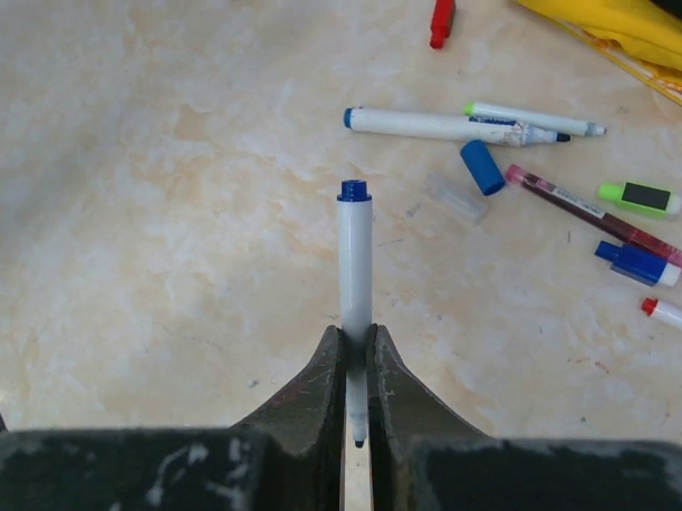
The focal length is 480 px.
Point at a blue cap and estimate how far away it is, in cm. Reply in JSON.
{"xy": [487, 175], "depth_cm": 27.6}
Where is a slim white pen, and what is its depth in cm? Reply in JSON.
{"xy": [355, 205], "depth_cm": 12.9}
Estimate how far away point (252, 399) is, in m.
0.296
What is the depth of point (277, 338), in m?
0.301
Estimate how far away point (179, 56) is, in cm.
38.2
